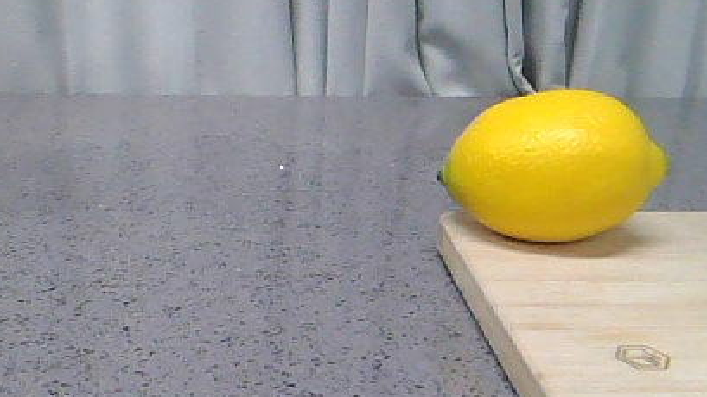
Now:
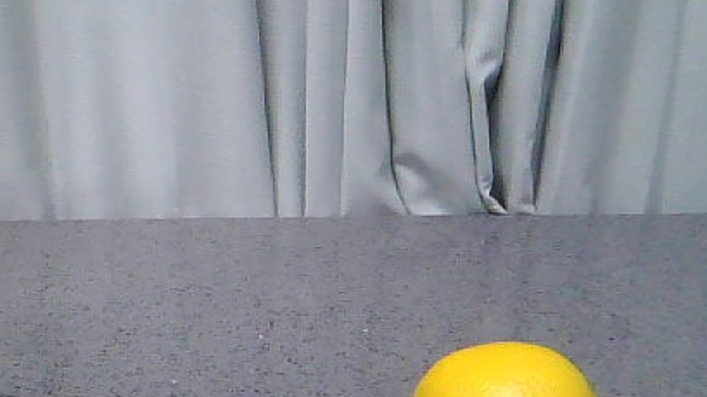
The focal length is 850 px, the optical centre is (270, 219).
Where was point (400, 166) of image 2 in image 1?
[426, 45]
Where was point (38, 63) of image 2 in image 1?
out of view
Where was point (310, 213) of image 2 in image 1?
[331, 92]
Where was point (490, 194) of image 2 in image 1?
[520, 72]
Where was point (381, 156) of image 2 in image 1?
[407, 30]
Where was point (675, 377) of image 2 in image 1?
out of view
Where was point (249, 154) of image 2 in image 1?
[270, 25]
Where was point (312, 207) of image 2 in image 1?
[333, 87]
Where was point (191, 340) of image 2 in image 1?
[207, 169]
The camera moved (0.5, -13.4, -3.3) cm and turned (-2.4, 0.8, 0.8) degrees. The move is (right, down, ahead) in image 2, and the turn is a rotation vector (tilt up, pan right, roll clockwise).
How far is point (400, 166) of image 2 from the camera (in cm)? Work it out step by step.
In image 1: (426, 45)
Lens distortion: small
With the camera's turn undone = (426, 45) rotated by (2.4, -0.8, -0.8) degrees = (412, 6)
Parallax in y = 6 - 166 = -160 px
Pixels from centre = 6 - 219 = -213 px
Depth = (focal length * move down - pixels from centre * move ahead) / parallax = (850 * (-13.4) - (-213) * (-3.3)) / (-160) = (-11390 - 702.9) / (-160) = -12092.9 / (-160) = 75.6 cm
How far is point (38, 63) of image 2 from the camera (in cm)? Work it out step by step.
In image 1: out of view, so can't triangulate
Depth: about 70.1 cm
